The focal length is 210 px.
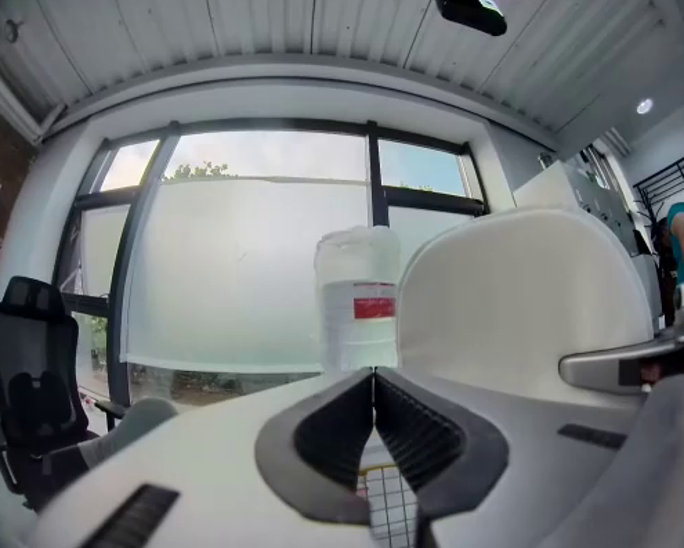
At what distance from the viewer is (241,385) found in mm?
1141

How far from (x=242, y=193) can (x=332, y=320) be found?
1.160 meters

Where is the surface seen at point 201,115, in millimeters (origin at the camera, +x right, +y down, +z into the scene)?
(-1169, -1230, 1270)

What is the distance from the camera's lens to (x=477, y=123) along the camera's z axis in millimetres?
1257

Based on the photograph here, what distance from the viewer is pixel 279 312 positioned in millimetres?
1166

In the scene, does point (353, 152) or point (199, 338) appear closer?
point (199, 338)

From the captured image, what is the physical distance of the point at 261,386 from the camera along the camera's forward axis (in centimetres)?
115.0

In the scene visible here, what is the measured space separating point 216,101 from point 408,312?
6.280ft

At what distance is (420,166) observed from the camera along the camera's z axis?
1.470 meters

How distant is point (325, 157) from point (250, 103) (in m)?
0.721

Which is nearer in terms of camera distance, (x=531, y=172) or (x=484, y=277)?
(x=484, y=277)

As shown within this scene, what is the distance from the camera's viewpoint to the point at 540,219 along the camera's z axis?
0.128m

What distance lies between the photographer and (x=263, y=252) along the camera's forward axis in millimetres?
1217

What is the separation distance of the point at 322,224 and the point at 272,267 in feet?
1.303

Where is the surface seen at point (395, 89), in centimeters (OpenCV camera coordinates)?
(35.8, -136.3, 117.7)

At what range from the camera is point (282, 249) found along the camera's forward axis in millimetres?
1230

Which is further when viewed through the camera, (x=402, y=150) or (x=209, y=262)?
(x=402, y=150)

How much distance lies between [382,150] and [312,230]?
34.25 inches

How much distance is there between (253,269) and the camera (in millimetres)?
1195

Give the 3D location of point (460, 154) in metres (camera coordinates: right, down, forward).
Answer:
(1.056, -1.092, 1.527)

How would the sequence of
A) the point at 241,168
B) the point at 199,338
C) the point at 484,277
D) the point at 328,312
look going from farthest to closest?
the point at 241,168, the point at 199,338, the point at 328,312, the point at 484,277

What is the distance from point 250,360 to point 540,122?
3272 mm

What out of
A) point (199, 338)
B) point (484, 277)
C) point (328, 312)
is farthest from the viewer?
point (199, 338)
